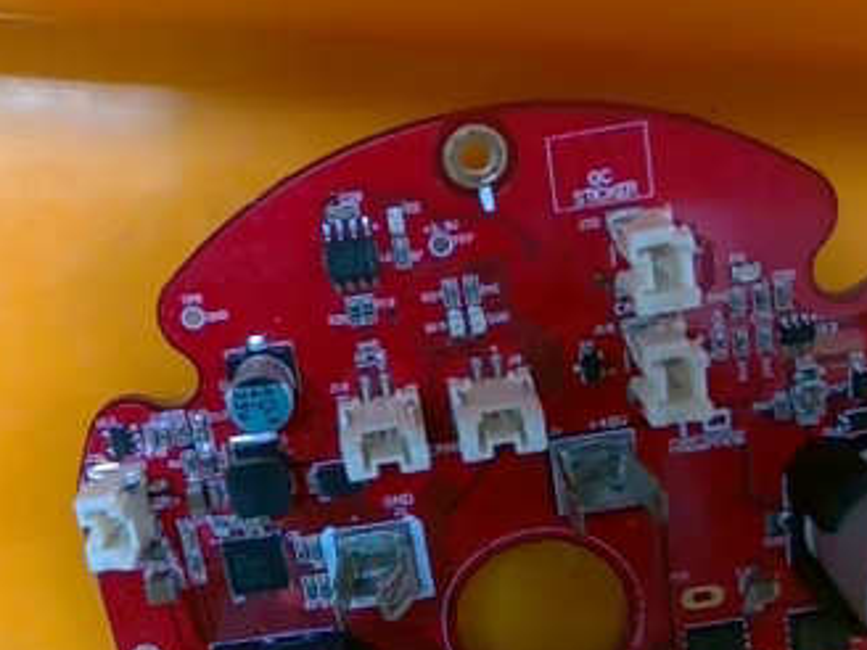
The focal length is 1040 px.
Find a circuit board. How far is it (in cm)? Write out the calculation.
Position in the image: (384, 373)
Edges: (80, 498), (783, 498)
Apparent size = 783 - 80 = 703 px
Real size ≈ 7.1 cm
Depth = focal length · real size / apparent size = 1040 · 7.1 / 703 = 10.5 cm
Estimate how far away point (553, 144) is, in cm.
9.8
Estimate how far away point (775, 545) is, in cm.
10.7
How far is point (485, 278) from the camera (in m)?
0.101
